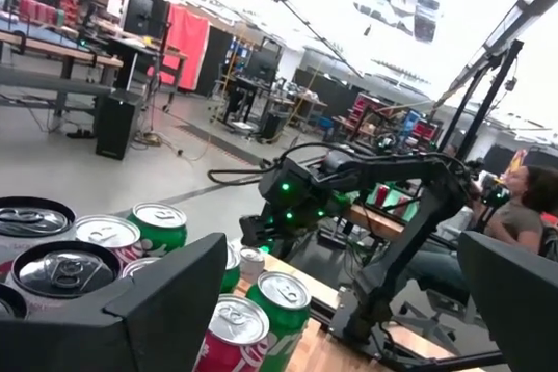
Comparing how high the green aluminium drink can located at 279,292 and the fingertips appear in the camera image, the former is lower.
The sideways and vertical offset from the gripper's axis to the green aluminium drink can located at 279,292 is 1.7 inches left and 5.6 inches down.
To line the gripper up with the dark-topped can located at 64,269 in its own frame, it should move 6.2 inches left and 2.2 inches down.
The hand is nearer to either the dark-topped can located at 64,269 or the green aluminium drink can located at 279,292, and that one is the dark-topped can.
